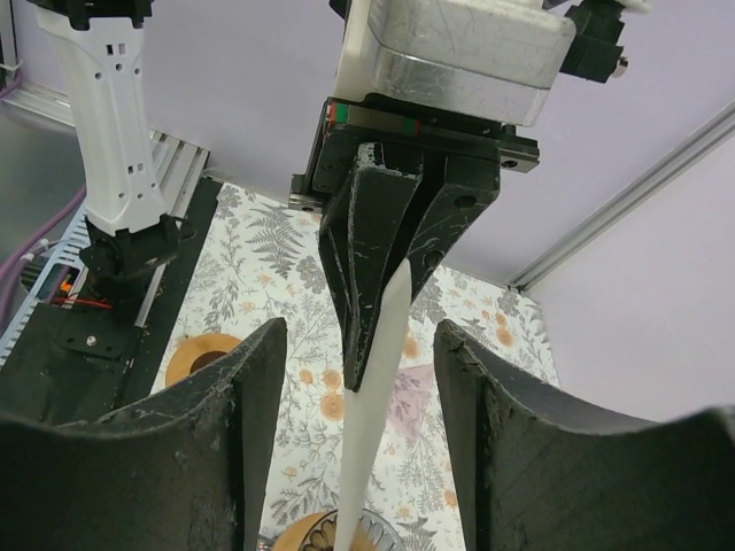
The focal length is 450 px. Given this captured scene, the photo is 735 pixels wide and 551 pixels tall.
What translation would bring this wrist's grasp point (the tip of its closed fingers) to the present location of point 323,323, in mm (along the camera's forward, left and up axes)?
(547, 63, -53)

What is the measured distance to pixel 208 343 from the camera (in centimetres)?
57.8

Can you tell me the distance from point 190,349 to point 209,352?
0.02 m

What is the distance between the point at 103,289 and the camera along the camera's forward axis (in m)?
0.53

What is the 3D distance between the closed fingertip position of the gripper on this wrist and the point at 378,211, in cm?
4.3

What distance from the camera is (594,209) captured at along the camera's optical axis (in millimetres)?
879

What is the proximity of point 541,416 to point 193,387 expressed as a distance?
2.59 inches

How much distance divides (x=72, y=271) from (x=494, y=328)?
27.81 inches

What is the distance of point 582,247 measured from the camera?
36.34 inches

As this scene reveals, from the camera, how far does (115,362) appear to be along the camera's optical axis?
1.706ft

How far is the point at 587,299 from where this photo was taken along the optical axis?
881 mm

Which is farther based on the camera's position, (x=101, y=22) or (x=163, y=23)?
(x=163, y=23)

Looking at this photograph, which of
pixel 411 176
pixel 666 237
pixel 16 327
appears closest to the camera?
pixel 411 176

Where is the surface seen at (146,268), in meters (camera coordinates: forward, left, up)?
(0.491, 0.240, 0.010)

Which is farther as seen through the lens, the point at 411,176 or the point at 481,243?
the point at 481,243

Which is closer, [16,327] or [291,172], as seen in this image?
[16,327]

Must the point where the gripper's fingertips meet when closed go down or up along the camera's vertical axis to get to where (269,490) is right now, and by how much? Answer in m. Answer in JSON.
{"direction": "down", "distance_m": 0.233}

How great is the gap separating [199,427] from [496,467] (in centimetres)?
5.3

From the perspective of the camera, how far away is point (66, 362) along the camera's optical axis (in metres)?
0.49

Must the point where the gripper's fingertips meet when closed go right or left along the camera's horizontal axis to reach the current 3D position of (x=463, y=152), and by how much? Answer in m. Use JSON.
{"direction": "right", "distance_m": 0.035}

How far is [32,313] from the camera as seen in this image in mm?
506

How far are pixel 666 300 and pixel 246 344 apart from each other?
2.658ft

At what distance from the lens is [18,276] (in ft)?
1.71

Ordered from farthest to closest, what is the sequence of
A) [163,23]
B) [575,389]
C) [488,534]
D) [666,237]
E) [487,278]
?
[487,278], [575,389], [666,237], [163,23], [488,534]

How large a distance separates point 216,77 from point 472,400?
0.72 metres

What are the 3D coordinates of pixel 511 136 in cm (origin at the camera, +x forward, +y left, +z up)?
(16.8, -5.5, 5.3)

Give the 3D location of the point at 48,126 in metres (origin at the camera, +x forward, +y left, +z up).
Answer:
(0.659, 0.469, 0.222)
